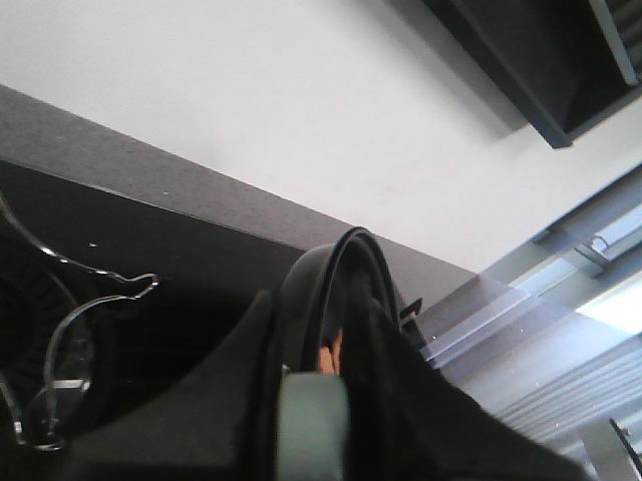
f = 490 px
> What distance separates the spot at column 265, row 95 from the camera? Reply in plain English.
I'd say 55.4 cm.
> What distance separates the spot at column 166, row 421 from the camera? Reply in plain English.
I'd say 6.5 cm.
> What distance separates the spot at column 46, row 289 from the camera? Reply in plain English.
I'd say 32.0 cm.
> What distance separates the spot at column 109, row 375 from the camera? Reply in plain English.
I'd say 33.8 cm.
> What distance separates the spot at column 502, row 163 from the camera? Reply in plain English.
I'd say 82.4 cm.
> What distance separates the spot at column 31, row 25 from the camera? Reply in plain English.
I'd say 41.8 cm.
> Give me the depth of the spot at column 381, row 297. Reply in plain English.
I'd say 24.6 cm.
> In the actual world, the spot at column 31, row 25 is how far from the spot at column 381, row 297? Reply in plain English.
roughly 38.2 cm
